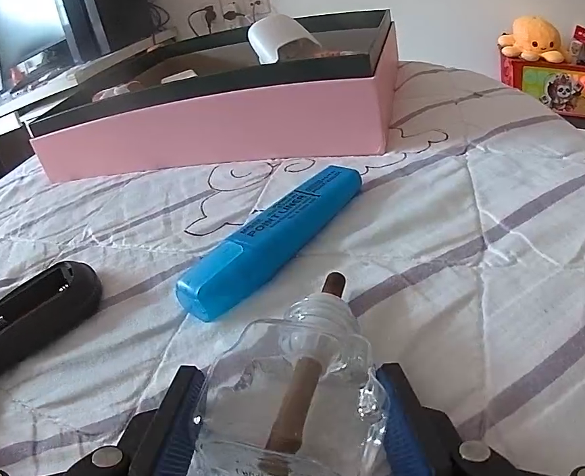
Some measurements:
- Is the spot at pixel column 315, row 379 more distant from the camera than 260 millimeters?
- no
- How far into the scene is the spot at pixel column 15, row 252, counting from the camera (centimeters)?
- 23.0 centimeters
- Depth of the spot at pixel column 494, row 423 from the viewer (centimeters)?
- 9.4 centimeters
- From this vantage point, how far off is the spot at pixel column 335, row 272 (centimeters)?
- 15.6 centimeters
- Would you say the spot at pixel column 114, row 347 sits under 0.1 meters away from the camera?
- no
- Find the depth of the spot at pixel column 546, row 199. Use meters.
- 0.167 meters
